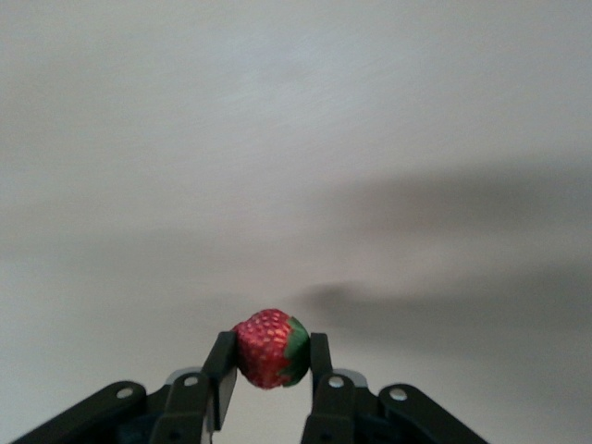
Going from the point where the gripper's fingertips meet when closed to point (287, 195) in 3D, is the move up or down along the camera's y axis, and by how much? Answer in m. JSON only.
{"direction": "up", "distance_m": 0.075}

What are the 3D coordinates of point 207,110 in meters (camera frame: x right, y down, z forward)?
(-0.051, -0.064, 0.201)

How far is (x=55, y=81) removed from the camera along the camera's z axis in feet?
0.715

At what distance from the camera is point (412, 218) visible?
18.9cm

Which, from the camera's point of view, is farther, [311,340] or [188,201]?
[188,201]

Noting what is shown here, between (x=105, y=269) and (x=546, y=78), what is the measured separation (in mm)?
274

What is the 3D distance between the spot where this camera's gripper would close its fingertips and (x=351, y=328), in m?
0.063

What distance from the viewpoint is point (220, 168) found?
0.207 metres

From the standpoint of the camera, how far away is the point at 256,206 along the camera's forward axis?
0.207 metres

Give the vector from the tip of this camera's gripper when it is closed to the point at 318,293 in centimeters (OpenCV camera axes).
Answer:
(2.3, -1.8, 4.7)

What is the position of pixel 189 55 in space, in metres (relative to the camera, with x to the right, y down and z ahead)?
(-0.060, -0.093, 0.196)

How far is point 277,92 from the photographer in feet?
0.623

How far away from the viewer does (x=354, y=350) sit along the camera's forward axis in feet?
0.702

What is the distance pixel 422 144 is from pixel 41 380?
32.8 cm

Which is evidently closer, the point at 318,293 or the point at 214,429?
the point at 214,429

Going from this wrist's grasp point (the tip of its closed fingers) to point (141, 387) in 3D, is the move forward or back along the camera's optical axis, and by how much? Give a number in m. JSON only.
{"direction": "back", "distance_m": 0.049}

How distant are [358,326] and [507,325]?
0.080m

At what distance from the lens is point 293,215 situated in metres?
0.204

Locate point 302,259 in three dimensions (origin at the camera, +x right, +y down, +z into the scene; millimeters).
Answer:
(3, 21, 208)

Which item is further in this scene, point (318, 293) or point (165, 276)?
point (165, 276)

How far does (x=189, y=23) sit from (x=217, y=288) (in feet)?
0.501

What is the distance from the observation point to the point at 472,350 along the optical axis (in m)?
0.198

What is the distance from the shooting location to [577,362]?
0.187 m

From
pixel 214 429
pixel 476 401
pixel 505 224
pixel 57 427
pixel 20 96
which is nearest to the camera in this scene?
pixel 57 427

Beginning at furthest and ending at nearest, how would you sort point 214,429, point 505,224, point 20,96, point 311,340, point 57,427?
point 20,96
point 505,224
point 311,340
point 214,429
point 57,427

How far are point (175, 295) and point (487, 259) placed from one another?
18.8 centimetres
